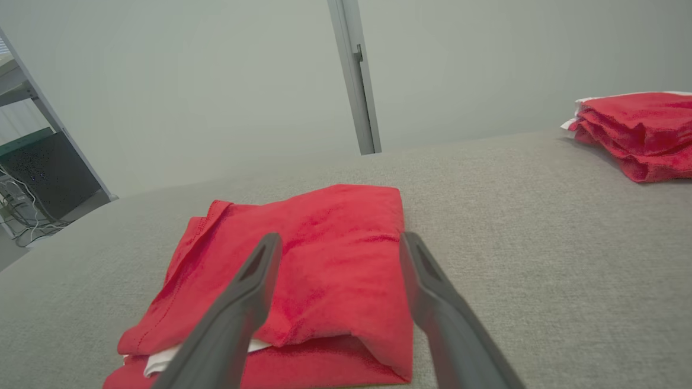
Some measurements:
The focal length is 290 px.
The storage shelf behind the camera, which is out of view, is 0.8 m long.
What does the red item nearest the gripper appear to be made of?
It appears to be made of soft fabric.
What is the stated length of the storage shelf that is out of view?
0.8 m
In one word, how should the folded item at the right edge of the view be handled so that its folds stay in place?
Gently
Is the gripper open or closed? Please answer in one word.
Open
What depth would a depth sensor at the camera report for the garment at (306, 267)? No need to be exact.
190 millimeters.
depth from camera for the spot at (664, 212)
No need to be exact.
218 millimeters.
